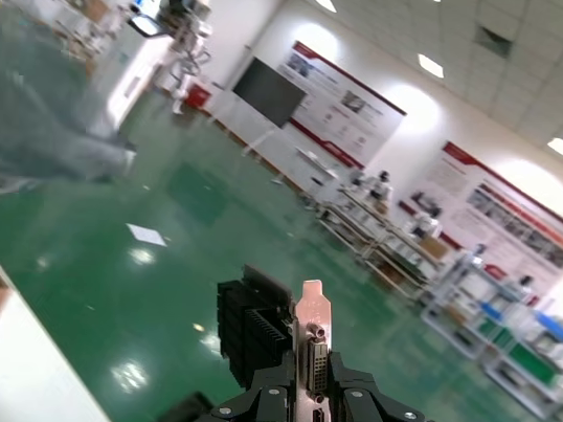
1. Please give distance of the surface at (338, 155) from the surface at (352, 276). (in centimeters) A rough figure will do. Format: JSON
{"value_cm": 327}
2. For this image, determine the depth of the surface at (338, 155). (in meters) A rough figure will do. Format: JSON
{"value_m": 8.20}
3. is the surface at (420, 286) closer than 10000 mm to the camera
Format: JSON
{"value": true}
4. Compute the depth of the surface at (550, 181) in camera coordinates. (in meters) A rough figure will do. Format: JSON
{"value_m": 7.25}
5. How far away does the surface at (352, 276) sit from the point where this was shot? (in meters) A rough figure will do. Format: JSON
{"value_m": 5.63}
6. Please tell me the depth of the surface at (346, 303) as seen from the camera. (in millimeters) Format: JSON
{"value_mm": 4533}
